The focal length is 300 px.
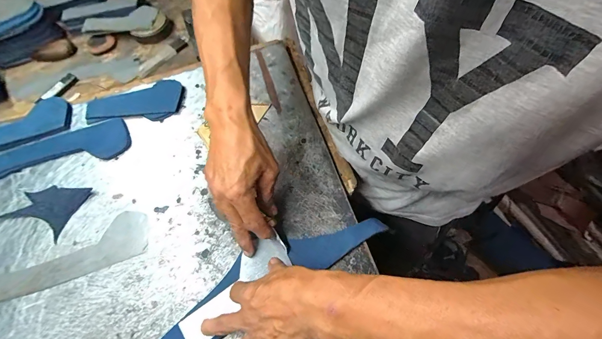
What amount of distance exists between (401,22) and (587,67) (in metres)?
0.104

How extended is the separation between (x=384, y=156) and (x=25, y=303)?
0.458 metres

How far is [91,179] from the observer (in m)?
0.437

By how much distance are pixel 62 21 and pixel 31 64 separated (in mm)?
107

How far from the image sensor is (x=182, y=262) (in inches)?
14.86

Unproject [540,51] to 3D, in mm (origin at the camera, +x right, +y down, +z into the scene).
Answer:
(130, -64, 162)

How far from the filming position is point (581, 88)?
156 mm

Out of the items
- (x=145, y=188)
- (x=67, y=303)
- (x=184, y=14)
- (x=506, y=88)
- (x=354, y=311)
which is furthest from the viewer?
(x=184, y=14)

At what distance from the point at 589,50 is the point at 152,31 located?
2.156ft

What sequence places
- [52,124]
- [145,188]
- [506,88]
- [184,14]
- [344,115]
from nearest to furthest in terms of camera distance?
1. [506,88]
2. [344,115]
3. [145,188]
4. [52,124]
5. [184,14]

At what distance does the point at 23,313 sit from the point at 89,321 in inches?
3.31

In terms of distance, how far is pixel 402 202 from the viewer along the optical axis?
45.1 cm

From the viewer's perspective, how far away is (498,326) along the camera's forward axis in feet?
0.543

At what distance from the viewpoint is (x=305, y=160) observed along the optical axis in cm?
43.1

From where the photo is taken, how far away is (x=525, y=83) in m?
0.176

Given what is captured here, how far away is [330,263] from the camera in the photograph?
0.363 meters

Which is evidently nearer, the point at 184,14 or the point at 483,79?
the point at 483,79

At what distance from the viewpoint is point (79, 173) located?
446 millimetres

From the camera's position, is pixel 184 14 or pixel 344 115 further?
pixel 184 14

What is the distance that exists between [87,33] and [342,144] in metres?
0.578

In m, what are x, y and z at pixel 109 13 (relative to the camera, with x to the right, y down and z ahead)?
(-0.386, -0.315, 0.620)

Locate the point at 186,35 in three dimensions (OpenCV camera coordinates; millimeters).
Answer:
(-227, -264, 604)

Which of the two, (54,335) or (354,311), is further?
(54,335)
